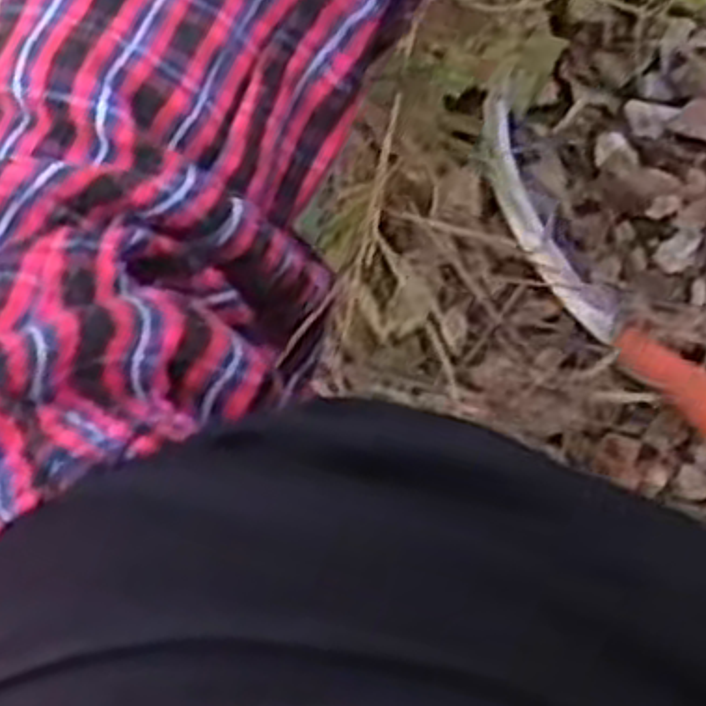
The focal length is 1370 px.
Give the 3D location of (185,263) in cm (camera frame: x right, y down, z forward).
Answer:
(-3.0, -1.6, 24.6)

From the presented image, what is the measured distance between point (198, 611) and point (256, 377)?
0.235 ft

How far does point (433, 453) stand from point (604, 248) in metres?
0.497

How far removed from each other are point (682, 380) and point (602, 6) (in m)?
0.178

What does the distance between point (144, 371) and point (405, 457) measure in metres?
0.049

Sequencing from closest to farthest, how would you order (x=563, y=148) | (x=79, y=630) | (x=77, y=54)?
(x=79, y=630), (x=77, y=54), (x=563, y=148)

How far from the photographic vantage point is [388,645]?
15.2 centimetres

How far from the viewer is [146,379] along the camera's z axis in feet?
0.712

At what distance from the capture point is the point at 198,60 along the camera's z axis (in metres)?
0.269

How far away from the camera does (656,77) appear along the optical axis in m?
0.684

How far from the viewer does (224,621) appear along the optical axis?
0.157 meters

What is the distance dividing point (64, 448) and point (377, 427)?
46 millimetres

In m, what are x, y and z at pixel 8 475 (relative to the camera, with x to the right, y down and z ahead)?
(-0.050, 0.018, 0.193)

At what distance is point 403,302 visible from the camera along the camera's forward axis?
2.042 feet

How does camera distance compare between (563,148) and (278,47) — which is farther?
(563,148)

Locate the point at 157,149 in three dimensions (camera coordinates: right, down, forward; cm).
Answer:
(-3.7, -3.9, 25.8)

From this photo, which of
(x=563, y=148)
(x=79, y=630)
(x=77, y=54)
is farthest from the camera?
(x=563, y=148)

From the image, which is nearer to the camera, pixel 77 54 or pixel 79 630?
pixel 79 630

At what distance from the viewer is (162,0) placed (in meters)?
0.270

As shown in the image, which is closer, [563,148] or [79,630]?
[79,630]

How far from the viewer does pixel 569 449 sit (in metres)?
0.647

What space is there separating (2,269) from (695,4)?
52.6 cm

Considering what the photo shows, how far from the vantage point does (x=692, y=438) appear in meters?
0.649
